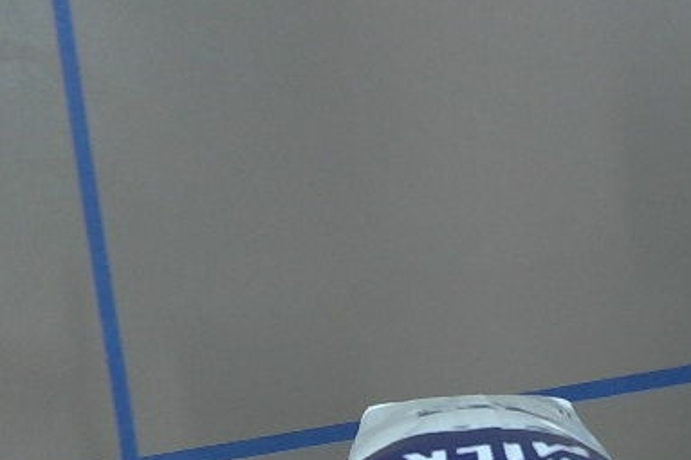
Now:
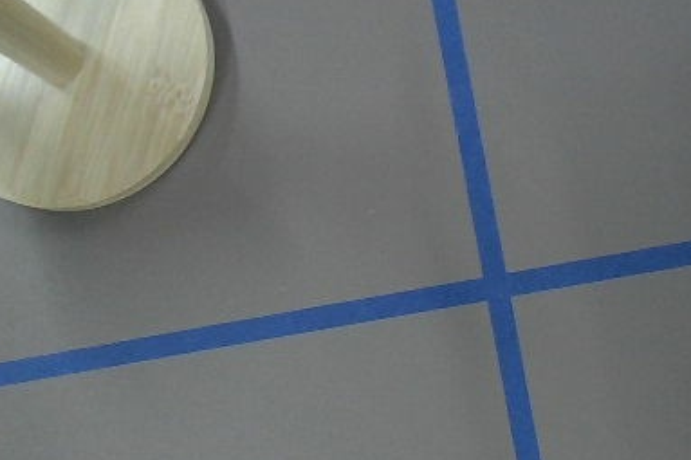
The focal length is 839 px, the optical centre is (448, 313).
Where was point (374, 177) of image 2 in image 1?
[45, 386]
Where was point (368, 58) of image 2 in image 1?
[42, 299]
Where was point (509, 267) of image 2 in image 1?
[141, 453]
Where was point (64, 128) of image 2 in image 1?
out of view
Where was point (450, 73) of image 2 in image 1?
[100, 311]
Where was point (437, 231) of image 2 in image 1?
[90, 427]
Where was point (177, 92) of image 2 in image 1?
out of view
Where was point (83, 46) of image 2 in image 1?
out of view
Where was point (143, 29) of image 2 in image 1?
out of view
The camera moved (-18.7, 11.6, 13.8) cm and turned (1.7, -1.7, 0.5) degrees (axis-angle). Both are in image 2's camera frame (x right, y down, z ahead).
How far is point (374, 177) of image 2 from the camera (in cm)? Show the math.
Same point in image 1: (45, 386)
Lens distortion: small
Corrected for the turn = (45, 386) rotated by (-1.7, 1.7, -0.5) degrees = (75, 413)
Parallax in x = 75 - 374 = -299 px
Pixels from centre = 75 - 448 = -373 px
Depth = (focal length × move right - pixels from centre × move ahead) / parallax = (839 × (-18.7) - (-373) × 13.8) / (-299) = (-15689.3 - (-5147.4)) / (-299) = -10541.9 / (-299) = 35.3 cm
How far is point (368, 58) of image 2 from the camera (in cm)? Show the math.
Same point in image 1: (42, 299)
Lens distortion: small
Corrected for the turn = (42, 299) rotated by (-1.7, 1.7, -0.5) degrees = (72, 327)
Parallax in x = 72 - 368 = -296 px
Pixels from centre = 72 - 448 = -376 px
Depth = (focal length × move right - pixels from centre × move ahead) / parallax = (839 × (-18.7) - (-376) × 13.8) / (-296) = (-15689.3 - (-5188.8)) / (-296) = -10500.5 / (-296) = 35.5 cm
